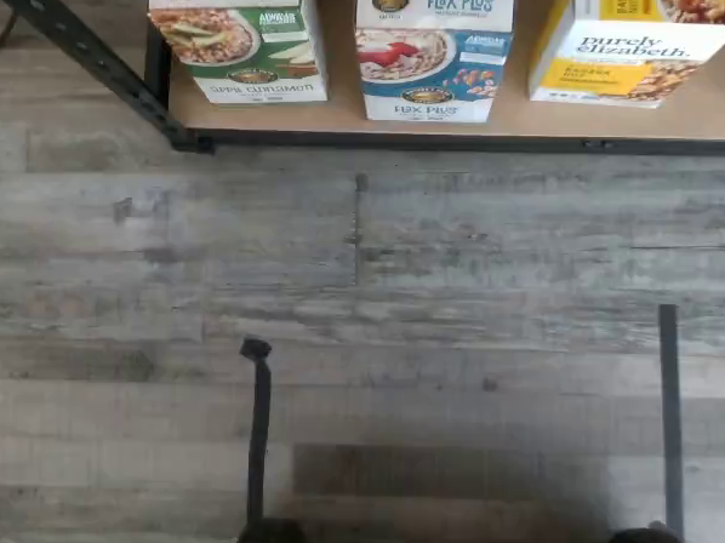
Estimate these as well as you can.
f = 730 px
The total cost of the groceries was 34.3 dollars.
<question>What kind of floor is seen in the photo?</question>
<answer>The floor has a greyish, wood-plank appearance.</answer>
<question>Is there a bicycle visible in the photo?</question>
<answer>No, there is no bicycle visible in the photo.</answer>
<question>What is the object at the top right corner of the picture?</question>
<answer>It is a yellow and white box labelled "purely elizabeth".</answer>
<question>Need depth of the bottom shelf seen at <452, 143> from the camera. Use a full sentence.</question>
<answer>The distance from the camera to the bottom shelf seen at <452, 143> is 82.2 centimetres.</answer>
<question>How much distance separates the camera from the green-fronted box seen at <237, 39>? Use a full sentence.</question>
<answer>The depth of the green-fronted box seen at <237, 39> is 63.1 centimetres.</answer>
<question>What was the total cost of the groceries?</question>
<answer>The total cost of the groceries was 34.3 dollars.</answer>
